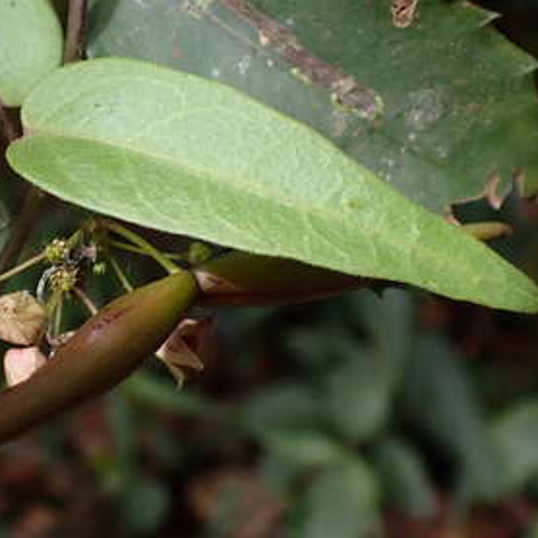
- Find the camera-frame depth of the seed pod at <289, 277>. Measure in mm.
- 238 mm
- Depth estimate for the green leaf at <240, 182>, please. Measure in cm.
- 22.5 cm
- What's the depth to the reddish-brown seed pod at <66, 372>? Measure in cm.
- 22.9 cm
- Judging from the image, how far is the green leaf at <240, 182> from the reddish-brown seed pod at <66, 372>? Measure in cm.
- 3.2 cm
